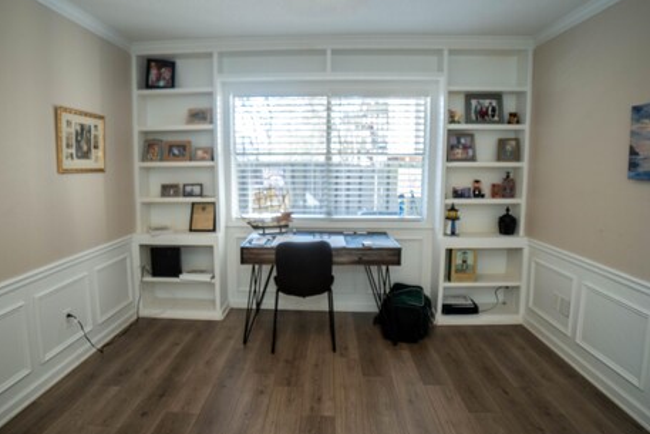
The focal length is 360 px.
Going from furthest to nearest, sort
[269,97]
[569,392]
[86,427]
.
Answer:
1. [269,97]
2. [569,392]
3. [86,427]

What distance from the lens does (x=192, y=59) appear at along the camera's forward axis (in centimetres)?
334

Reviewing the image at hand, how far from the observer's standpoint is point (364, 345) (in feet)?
9.73

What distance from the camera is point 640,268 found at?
220cm

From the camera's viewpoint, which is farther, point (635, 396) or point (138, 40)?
point (138, 40)

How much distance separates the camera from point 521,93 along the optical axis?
3.31 meters

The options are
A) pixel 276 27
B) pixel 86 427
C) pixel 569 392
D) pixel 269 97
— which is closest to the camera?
pixel 86 427

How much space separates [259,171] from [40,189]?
1.80m

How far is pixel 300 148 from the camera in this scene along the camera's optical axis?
350cm

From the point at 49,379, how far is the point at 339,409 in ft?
6.26

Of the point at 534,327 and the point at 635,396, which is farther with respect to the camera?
the point at 534,327

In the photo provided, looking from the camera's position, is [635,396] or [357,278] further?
[357,278]

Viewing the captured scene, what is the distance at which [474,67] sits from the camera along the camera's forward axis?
335 centimetres

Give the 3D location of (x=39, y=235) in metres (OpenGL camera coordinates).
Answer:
(-1.82, -0.12, -2.18)

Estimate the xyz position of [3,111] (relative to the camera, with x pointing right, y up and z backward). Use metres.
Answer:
(-1.81, 0.59, -1.92)

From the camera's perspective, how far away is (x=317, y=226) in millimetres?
3566

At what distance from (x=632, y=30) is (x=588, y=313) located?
184 cm

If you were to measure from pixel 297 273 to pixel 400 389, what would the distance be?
1047 millimetres

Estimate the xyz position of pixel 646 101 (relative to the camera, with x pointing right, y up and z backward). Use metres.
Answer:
(1.84, 0.66, -2.14)

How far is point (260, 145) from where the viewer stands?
3497mm

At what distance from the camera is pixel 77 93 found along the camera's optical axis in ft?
8.20

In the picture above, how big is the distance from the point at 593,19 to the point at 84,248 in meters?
3.98

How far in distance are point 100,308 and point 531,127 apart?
3.96 m
